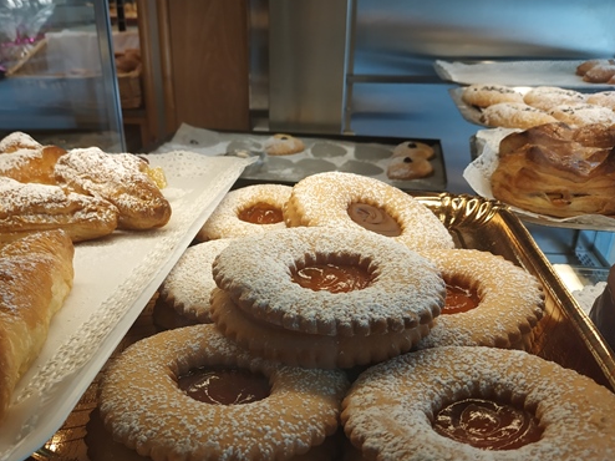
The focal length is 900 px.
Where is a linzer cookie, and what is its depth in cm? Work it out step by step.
Position in the image: (212, 422)
Opposite edges: (92, 420), (336, 425)
Apparent span = √((336 − 92)² + (425 − 420)²) = 244 px
Real span ≈ 9.9 cm
Distance from the camera = focal length × real span ÷ apparent span = 900 × 9.9 ÷ 244 = 36.5 cm
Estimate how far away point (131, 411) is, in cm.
36.8
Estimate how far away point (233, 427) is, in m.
0.355
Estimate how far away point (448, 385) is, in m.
0.377
